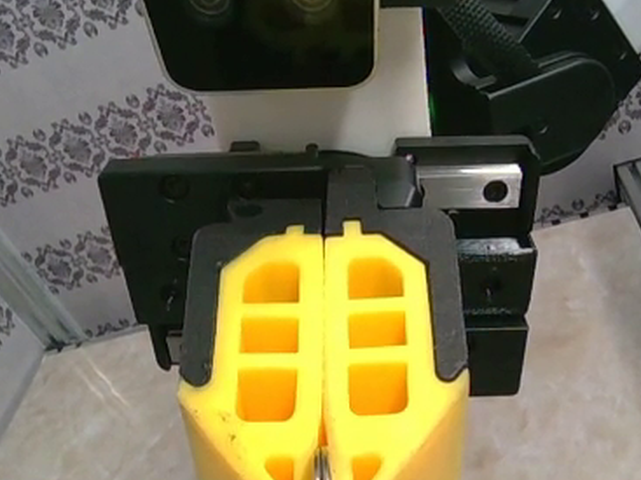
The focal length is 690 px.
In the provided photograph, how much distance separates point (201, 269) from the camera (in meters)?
0.14

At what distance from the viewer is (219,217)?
0.16 metres

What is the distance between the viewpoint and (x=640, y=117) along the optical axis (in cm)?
69.6

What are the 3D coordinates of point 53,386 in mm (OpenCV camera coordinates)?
(-312, 172, 807)

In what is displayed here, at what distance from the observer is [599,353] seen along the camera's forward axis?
0.54 m

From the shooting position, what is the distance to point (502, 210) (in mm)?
167

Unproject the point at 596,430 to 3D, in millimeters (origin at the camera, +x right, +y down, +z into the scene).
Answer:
(201, 138, 477)

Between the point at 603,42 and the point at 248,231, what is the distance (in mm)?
171

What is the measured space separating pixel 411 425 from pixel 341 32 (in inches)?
2.91

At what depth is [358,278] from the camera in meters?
0.13

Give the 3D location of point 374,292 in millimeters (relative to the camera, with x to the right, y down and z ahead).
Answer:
(11, 10, 136)

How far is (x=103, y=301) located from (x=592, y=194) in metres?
0.62

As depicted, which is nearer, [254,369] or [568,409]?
[254,369]

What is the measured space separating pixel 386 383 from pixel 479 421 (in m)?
0.44

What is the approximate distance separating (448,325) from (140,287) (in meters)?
0.08

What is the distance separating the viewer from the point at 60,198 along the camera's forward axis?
83.3 centimetres

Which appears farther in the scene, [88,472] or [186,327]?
[88,472]

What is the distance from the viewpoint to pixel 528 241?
0.17 meters

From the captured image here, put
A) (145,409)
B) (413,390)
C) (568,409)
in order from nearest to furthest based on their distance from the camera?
(413,390), (568,409), (145,409)

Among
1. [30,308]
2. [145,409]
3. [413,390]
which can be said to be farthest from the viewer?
[30,308]

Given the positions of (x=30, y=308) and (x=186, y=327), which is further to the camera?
(x=30, y=308)

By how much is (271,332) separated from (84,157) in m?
0.72

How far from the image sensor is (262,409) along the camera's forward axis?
0.398 feet
